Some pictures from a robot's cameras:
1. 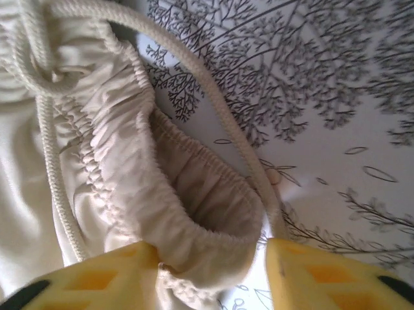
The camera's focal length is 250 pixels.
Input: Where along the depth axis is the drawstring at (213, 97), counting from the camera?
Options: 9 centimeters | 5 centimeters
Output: 9 centimeters
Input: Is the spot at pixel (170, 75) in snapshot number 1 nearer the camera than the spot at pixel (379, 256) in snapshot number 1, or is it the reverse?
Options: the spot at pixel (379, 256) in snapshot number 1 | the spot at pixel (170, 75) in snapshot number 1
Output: the spot at pixel (379, 256) in snapshot number 1
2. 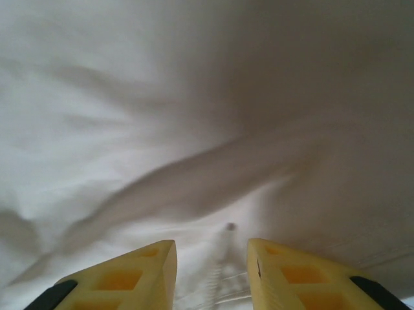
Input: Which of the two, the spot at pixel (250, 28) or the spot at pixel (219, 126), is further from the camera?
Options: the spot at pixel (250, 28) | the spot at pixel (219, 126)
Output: the spot at pixel (219, 126)
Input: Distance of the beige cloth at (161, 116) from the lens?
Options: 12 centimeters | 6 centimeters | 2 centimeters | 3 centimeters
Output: 12 centimeters
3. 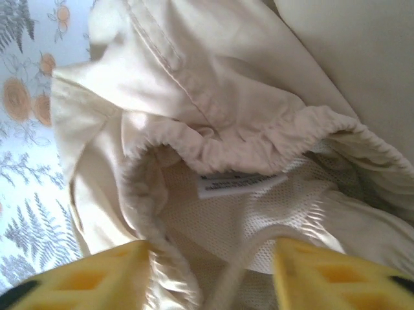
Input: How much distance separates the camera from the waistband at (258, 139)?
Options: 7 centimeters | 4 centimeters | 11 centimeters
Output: 11 centimeters
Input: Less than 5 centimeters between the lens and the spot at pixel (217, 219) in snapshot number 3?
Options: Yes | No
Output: No
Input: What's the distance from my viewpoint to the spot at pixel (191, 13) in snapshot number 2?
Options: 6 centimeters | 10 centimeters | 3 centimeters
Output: 10 centimeters
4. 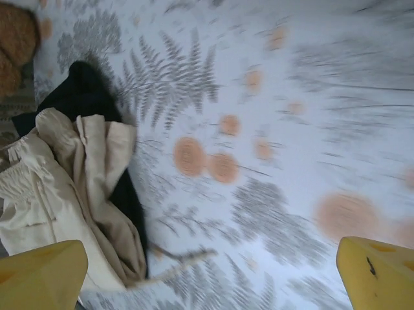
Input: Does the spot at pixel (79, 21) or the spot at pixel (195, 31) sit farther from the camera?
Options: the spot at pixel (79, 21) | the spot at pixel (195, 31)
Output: the spot at pixel (79, 21)
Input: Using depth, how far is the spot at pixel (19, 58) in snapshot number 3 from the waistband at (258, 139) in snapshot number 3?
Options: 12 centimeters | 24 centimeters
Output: 24 centimeters
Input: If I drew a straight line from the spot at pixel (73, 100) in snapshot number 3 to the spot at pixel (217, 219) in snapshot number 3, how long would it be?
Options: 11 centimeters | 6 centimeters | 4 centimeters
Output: 11 centimeters
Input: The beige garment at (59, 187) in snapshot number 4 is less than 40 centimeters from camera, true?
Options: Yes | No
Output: Yes
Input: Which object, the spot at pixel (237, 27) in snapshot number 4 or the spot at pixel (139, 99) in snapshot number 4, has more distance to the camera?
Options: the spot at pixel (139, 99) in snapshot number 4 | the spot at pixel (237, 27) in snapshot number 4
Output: the spot at pixel (139, 99) in snapshot number 4
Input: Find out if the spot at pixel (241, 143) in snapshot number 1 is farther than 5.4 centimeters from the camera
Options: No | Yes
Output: Yes
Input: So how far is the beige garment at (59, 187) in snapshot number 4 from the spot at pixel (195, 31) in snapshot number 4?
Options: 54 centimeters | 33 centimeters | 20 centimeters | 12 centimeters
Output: 20 centimeters
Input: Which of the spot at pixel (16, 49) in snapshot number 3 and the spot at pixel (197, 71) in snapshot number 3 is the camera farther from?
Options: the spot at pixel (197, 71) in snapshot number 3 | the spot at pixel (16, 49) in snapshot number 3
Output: the spot at pixel (16, 49) in snapshot number 3
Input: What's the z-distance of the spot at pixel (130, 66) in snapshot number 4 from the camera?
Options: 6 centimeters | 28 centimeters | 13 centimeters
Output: 28 centimeters
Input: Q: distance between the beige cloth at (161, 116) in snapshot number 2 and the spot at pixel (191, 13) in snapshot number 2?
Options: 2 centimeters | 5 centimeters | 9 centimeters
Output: 5 centimeters
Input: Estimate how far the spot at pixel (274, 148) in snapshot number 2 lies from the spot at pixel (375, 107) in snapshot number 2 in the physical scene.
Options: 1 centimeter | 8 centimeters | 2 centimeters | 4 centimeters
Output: 4 centimeters
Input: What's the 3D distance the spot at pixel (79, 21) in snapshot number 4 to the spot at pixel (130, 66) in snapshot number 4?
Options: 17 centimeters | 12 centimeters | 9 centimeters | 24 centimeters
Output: 12 centimeters
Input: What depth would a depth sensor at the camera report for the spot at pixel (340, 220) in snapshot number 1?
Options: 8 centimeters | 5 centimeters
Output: 8 centimeters
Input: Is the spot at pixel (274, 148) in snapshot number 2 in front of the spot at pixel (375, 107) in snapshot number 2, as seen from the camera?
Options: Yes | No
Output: No
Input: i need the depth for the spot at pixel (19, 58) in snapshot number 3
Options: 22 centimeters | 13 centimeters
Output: 22 centimeters
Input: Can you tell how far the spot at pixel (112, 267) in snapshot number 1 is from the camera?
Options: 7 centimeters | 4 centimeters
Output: 7 centimeters
